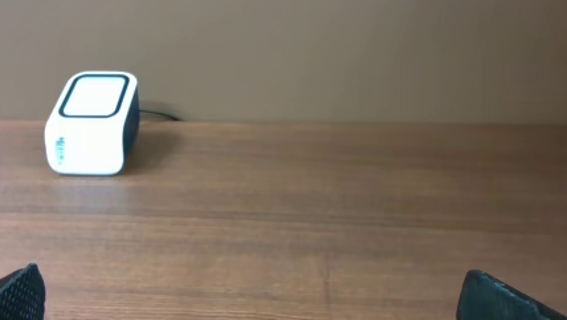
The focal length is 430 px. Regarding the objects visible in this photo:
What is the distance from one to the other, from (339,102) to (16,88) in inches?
18.63

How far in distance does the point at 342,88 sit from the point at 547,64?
29.4 cm

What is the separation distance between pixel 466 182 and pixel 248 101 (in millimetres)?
307

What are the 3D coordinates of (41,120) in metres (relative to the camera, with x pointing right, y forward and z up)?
(-0.359, 0.609, 0.059)

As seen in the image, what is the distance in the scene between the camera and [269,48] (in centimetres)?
59.0

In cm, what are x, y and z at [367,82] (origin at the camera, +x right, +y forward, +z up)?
(12.0, 62.5, 11.1)

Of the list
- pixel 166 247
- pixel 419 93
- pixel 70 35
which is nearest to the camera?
pixel 166 247

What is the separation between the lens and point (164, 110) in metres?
0.625

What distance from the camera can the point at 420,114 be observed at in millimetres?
655

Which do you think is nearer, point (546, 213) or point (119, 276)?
point (119, 276)

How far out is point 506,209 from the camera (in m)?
0.468

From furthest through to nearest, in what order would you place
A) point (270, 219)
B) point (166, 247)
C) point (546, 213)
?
point (546, 213), point (270, 219), point (166, 247)

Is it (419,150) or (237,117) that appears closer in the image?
(419,150)

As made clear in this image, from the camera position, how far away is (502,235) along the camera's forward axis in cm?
42.8

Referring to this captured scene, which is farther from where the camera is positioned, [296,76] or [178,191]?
[296,76]

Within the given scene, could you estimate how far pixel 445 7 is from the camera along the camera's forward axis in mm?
581

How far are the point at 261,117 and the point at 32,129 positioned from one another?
32.9 centimetres

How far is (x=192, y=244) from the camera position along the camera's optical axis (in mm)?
388

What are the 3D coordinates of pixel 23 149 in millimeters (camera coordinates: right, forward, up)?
(-336, 530, 13)

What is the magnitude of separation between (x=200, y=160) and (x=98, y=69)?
0.698 ft

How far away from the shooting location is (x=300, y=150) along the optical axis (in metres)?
0.564

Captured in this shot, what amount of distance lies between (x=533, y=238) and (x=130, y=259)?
37.2cm

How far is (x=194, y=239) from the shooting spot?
1.299ft
